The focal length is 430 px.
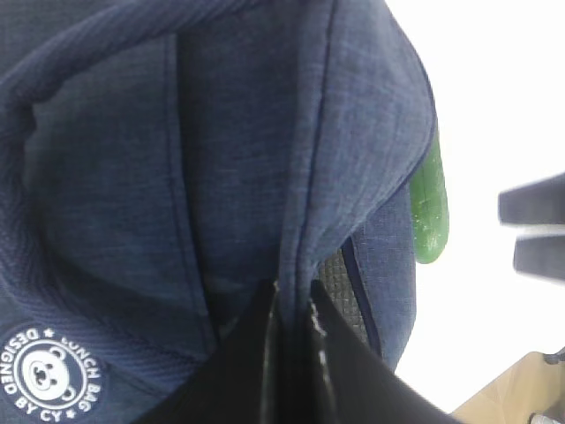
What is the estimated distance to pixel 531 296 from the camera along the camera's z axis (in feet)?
1.764

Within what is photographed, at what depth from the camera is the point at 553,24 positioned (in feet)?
1.909

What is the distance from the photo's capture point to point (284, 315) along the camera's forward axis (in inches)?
3.84

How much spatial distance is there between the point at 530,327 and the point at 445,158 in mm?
247

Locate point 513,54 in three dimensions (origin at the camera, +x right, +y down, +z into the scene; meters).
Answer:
(0.282, -0.175, 0.535)

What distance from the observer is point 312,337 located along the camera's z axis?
8.8cm

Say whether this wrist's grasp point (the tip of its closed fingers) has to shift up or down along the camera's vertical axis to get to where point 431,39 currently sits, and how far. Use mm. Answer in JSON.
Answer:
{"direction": "up", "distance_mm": 198}

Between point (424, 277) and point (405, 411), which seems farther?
point (424, 277)

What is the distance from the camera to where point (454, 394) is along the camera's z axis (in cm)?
46.5

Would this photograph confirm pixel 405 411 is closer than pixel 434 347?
Yes

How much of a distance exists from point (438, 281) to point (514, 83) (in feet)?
0.876

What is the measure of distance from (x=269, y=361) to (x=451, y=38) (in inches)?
18.94

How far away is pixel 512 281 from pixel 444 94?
0.782 ft

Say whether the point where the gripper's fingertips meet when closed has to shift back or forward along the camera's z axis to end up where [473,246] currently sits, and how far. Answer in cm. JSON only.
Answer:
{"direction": "forward", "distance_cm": 36.6}

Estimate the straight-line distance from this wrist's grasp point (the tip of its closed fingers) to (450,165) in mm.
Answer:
399

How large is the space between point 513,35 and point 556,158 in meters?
0.170

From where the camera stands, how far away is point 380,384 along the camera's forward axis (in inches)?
2.78

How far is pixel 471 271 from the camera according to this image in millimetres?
484

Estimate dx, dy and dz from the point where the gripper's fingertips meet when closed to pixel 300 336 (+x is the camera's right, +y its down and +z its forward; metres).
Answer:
(0.002, -0.001, -0.025)

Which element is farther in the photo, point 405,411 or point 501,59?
point 501,59

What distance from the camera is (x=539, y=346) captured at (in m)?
0.544

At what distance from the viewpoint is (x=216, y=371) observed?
0.075 metres

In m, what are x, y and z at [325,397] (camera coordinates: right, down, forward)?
(0.007, 0.031, 0.069)

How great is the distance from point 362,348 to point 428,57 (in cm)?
43.4

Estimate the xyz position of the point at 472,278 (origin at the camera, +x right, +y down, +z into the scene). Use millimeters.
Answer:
(211, 90, 485)
